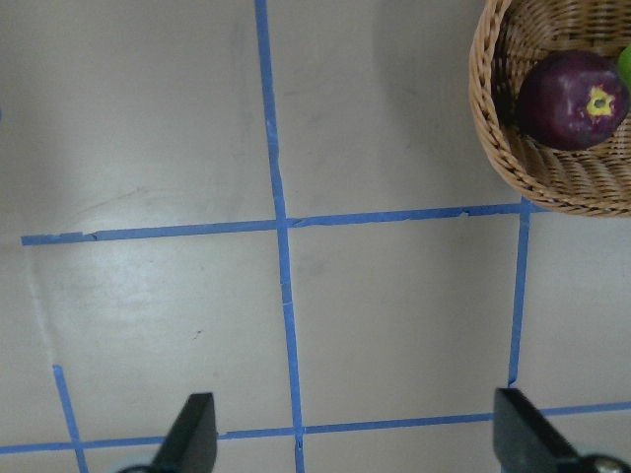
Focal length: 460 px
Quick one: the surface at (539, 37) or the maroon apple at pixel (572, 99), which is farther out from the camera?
The surface at (539, 37)
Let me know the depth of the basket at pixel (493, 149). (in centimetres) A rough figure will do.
36 cm
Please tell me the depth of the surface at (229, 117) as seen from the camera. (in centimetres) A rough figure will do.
41 cm
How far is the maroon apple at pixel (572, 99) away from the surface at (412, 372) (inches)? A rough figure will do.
12 in
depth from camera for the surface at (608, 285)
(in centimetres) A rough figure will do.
47 cm
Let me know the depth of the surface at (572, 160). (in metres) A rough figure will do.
0.41 m
